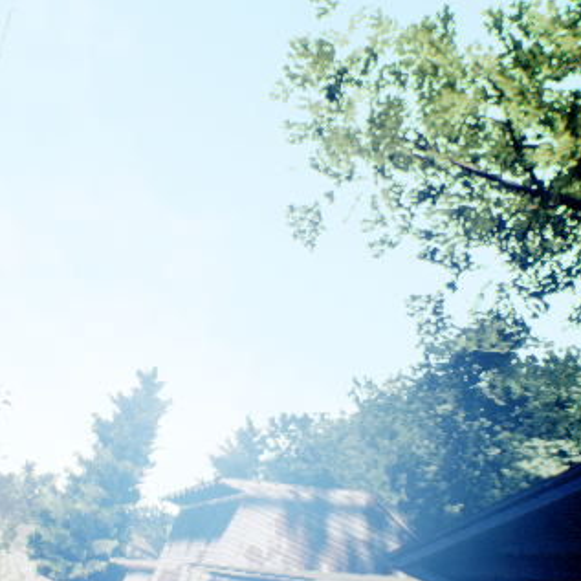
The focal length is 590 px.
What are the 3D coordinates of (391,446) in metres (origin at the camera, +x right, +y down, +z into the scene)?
(6.62, 10.91, 40.96)

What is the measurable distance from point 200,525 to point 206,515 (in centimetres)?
56

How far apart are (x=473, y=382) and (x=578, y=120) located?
33.0 metres

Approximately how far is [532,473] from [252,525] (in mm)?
16793

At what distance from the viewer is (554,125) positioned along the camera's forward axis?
2068 cm

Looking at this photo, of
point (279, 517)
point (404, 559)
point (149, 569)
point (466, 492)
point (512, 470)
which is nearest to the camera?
point (404, 559)

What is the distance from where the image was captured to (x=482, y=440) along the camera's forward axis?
30.5m

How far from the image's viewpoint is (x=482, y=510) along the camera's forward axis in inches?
259

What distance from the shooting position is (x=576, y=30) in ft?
38.6

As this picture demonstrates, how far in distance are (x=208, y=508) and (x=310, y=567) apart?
5.88 meters

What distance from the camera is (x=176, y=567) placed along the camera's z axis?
25657mm

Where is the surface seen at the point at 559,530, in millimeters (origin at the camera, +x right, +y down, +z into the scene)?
(2734, 2549, 6413)

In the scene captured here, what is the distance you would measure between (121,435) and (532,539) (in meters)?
47.2

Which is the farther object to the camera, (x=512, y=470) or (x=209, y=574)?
(x=512, y=470)

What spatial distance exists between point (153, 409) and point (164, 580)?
38.1 meters

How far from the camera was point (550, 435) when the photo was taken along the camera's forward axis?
40.7 m

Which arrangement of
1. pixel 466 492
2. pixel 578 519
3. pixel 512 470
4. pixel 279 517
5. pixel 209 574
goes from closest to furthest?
pixel 578 519
pixel 209 574
pixel 279 517
pixel 512 470
pixel 466 492

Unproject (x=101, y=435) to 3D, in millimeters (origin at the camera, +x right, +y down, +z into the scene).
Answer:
(-20484, 15742, 59559)

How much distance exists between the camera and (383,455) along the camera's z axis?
39.7 meters

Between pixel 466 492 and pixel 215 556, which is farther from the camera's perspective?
pixel 466 492

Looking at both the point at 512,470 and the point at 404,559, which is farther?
the point at 512,470

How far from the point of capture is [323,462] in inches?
1548

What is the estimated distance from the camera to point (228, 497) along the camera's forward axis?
2429cm
